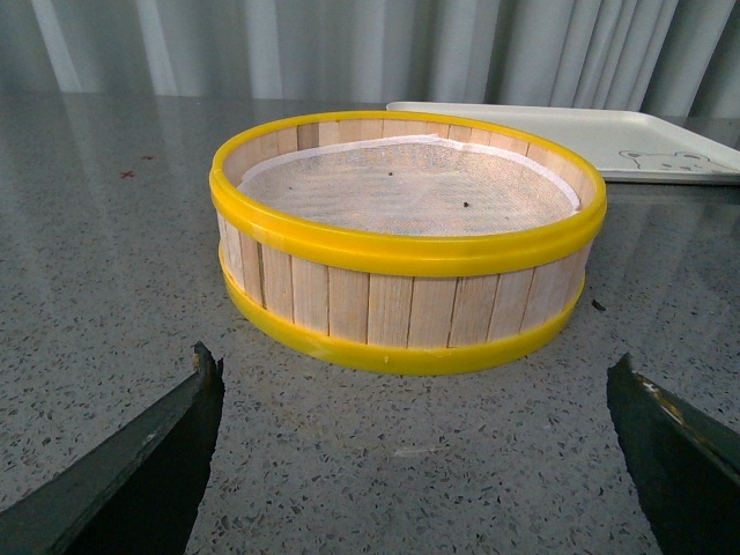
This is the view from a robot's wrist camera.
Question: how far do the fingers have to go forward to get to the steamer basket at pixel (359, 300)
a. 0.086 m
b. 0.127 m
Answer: a. 0.086 m

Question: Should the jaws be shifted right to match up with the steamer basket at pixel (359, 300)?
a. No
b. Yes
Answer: a. No

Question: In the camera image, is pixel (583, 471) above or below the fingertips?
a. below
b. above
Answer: a. below

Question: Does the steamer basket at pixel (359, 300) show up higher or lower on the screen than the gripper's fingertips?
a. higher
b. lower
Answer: a. higher

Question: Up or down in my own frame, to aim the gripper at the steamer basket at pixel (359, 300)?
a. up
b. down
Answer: b. down

